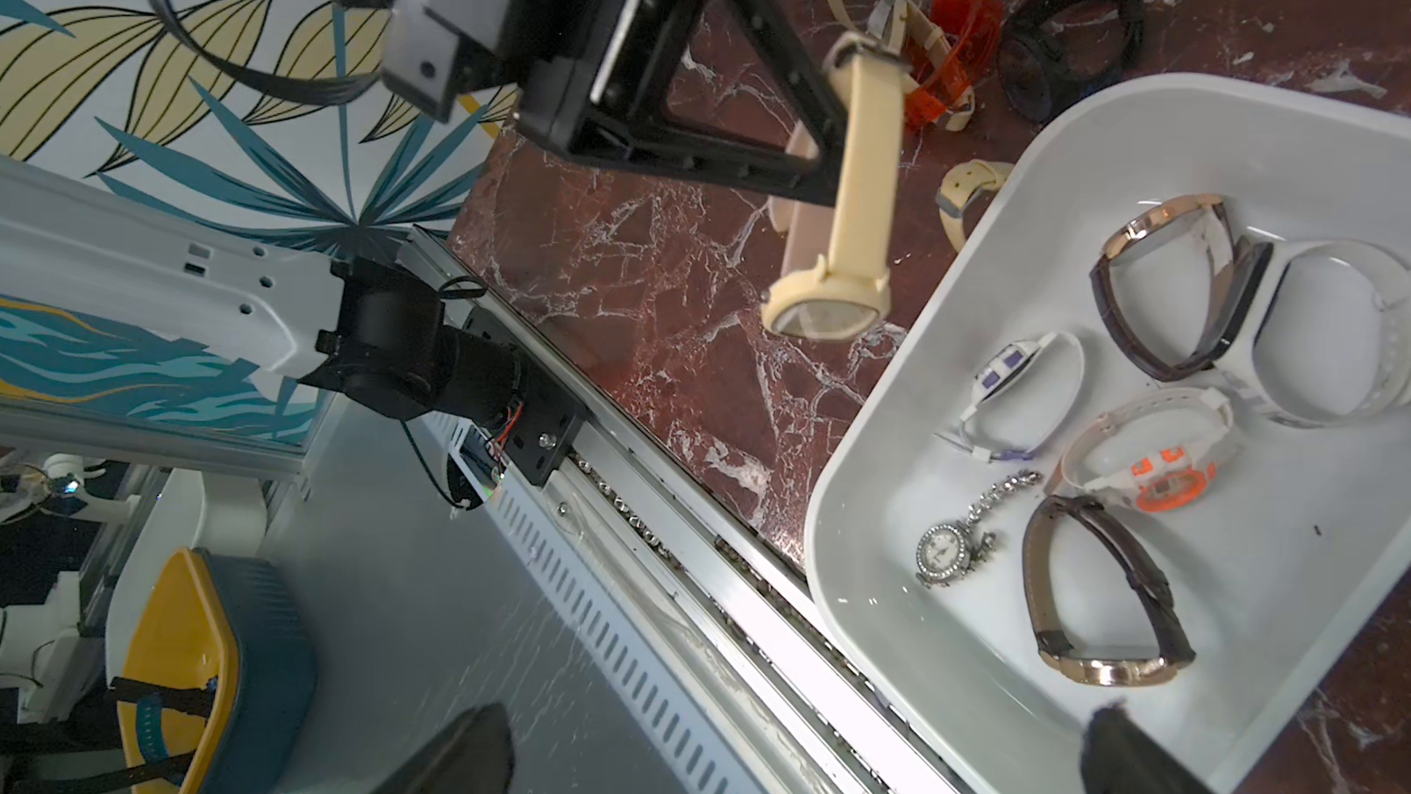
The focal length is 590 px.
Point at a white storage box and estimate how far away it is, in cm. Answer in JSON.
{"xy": [1293, 546], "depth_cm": 22.2}
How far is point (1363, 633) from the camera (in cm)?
21.1
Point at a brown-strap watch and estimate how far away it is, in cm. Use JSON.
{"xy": [1088, 669], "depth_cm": 21.9}
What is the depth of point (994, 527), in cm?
28.0
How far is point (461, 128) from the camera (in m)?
0.672
